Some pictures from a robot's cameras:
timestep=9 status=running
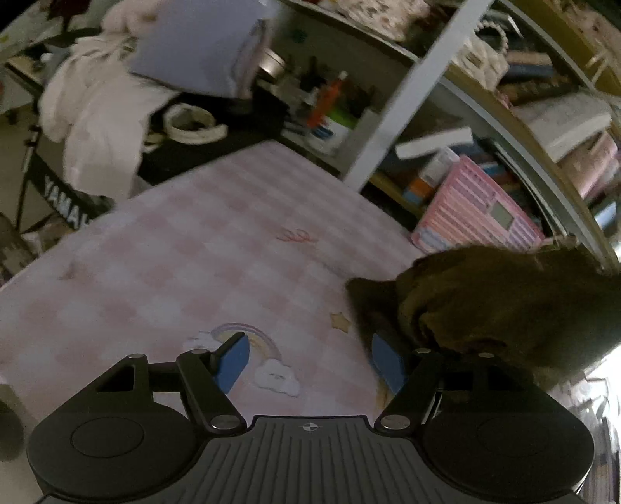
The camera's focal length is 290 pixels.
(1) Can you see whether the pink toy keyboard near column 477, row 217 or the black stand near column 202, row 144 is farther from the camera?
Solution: the pink toy keyboard
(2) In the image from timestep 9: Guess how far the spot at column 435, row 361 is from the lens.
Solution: 9.0 cm
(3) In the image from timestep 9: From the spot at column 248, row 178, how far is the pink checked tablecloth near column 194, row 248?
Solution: 17.4 cm
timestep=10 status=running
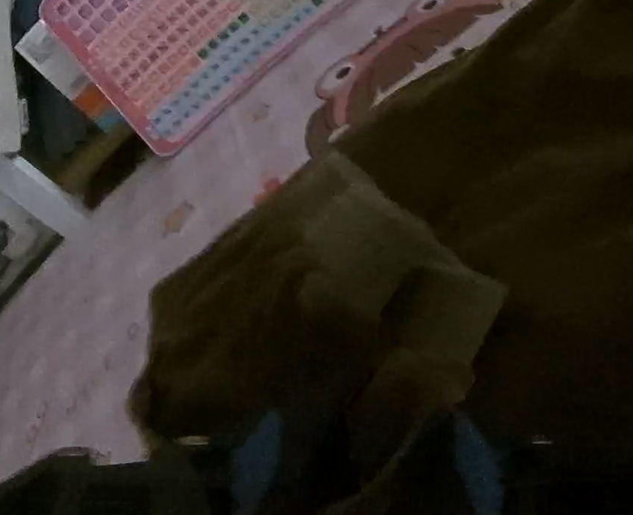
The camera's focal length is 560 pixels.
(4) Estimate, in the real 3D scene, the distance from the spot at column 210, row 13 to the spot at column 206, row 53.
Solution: 4.2 cm
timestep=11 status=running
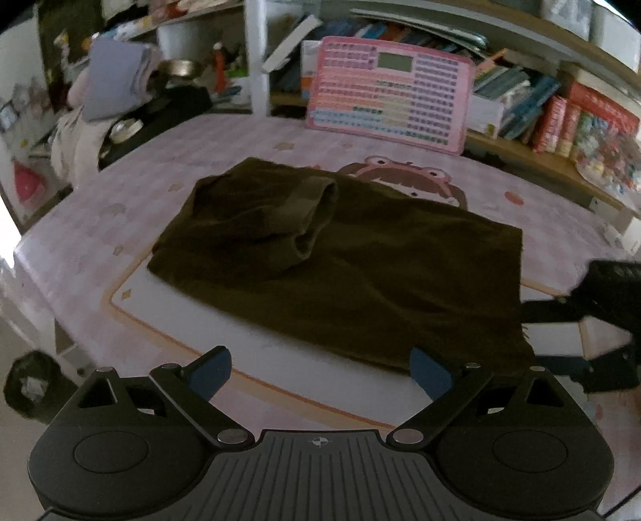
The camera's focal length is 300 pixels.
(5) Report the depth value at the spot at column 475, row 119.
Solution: 48.3 cm
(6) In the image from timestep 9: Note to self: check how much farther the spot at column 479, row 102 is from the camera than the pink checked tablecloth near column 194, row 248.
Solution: 19.7 cm
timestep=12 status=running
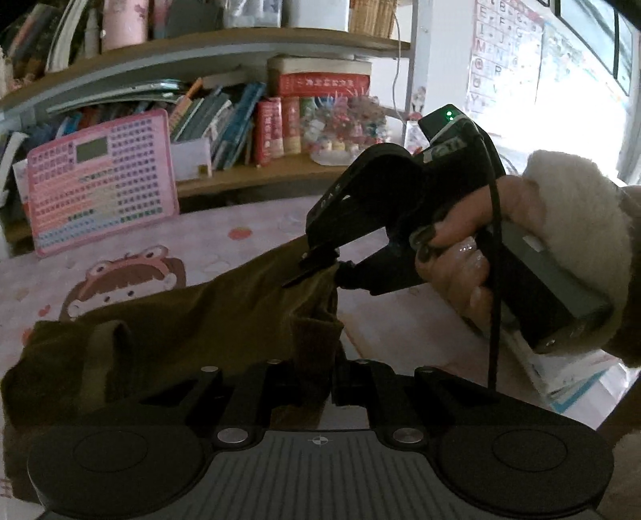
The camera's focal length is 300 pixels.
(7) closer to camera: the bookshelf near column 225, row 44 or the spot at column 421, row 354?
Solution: the spot at column 421, row 354
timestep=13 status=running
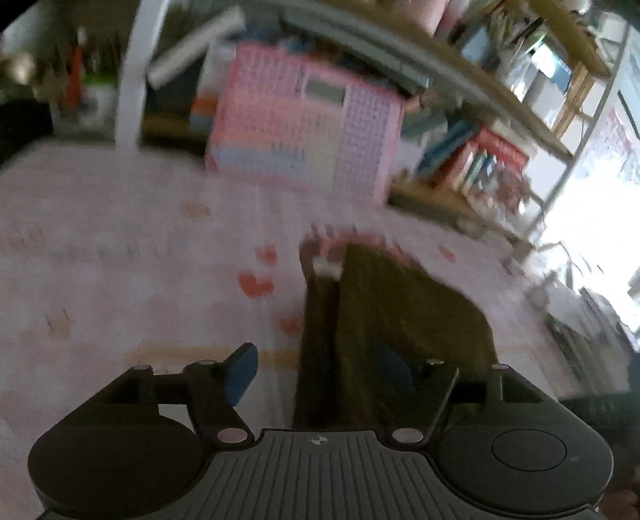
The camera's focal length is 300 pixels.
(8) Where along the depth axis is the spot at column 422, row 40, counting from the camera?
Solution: 35.7 cm
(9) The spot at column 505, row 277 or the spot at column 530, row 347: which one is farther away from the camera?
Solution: the spot at column 505, row 277
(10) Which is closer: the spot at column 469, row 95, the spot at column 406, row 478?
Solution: the spot at column 406, row 478
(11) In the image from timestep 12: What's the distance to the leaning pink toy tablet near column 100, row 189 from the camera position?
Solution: 41.2 cm
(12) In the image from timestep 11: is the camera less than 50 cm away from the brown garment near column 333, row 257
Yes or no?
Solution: yes
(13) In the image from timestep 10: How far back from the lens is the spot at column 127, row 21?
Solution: 50.9 cm
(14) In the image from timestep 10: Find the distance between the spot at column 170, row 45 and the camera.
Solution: 52.1 cm
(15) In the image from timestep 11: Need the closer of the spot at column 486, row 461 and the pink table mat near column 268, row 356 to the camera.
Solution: the spot at column 486, row 461
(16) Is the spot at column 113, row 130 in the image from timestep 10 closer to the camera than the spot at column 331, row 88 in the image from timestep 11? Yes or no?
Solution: no
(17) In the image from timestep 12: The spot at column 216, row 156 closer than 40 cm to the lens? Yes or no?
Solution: no
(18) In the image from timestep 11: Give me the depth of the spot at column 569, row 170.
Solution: 45.4 cm
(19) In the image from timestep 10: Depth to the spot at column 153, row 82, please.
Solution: 53.9 cm
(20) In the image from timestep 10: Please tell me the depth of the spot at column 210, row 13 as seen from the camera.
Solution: 51.2 cm
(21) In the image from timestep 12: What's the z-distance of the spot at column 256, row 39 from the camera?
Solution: 40.9 cm
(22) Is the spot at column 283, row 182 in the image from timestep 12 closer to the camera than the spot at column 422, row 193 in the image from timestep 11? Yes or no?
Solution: no
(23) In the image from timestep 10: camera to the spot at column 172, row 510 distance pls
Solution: 7.7 cm
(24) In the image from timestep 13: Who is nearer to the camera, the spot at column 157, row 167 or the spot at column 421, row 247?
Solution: the spot at column 157, row 167
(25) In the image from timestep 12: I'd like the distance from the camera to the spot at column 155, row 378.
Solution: 23.3 cm
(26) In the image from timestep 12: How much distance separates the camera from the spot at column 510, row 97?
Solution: 90.1 cm
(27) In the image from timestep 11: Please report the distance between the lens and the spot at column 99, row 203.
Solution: 38.2 cm
